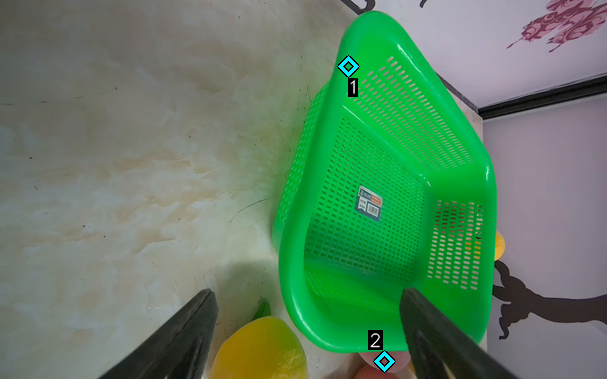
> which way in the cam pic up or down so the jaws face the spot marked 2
Down
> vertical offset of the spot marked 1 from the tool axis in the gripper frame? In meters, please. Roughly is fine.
Up by 0.09 m
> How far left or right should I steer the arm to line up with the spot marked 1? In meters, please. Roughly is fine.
Right by 0.03 m
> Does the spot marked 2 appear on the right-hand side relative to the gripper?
Yes
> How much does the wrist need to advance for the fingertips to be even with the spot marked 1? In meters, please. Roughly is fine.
~0.11 m
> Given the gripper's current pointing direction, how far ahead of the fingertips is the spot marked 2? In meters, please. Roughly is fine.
~0.06 m
